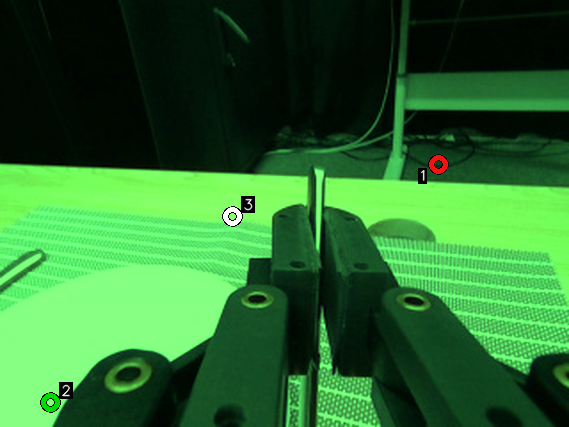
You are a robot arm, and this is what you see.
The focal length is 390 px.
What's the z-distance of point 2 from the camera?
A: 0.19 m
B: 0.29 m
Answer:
A: 0.19 m
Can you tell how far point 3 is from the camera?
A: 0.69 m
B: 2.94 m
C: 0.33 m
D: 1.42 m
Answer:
C: 0.33 m
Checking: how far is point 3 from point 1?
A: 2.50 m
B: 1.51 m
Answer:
B: 1.51 m
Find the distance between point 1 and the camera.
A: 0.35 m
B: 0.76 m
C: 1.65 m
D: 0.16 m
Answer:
C: 1.65 m
